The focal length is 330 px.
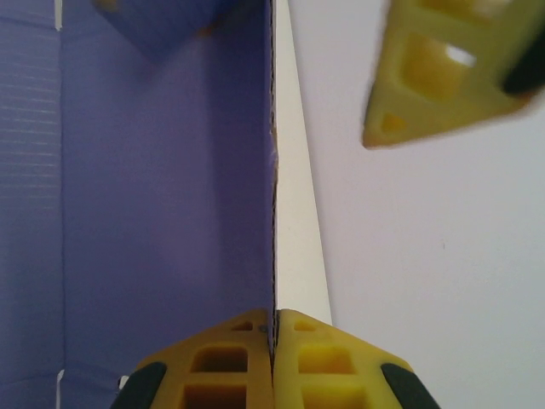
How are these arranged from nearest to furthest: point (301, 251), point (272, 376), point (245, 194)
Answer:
point (272, 376), point (245, 194), point (301, 251)

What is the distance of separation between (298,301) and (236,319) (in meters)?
0.363

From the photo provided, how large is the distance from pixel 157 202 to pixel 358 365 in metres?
0.077

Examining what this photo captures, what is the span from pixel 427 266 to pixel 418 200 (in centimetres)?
9.1

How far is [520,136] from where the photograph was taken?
0.396m

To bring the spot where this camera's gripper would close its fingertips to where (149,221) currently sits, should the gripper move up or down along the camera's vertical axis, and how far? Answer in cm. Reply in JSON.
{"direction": "up", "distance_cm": 3.0}

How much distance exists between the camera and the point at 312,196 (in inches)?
20.37

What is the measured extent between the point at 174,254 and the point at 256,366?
0.055m

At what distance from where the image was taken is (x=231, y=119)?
10.3 centimetres

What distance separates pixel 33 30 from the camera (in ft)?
0.386

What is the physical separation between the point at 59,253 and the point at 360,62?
1.516 feet

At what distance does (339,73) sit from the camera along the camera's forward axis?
48.9cm

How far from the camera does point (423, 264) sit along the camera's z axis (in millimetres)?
459

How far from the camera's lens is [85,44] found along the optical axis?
117mm

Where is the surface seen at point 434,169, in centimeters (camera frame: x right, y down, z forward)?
(21.4, -4.5, 44.1)

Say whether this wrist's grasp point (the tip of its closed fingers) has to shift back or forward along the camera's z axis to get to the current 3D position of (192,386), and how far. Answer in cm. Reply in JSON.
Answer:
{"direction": "back", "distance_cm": 3.5}

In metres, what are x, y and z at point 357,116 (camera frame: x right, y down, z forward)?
(0.120, -0.127, 0.483)

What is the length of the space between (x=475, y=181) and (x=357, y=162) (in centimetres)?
15.4

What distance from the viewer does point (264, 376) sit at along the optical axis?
0.060m

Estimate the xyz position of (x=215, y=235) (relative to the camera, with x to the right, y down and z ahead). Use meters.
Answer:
(-0.018, 0.010, 0.104)

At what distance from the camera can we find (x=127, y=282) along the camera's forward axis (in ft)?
0.365

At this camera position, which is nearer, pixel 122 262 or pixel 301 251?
pixel 122 262

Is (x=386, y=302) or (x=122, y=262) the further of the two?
(x=386, y=302)

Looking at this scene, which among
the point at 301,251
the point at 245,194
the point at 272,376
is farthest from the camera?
the point at 301,251

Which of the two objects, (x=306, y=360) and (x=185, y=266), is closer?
(x=306, y=360)

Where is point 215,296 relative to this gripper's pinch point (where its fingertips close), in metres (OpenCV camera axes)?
(-0.020, -0.007, 0.011)

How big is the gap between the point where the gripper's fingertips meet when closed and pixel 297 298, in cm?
34.8
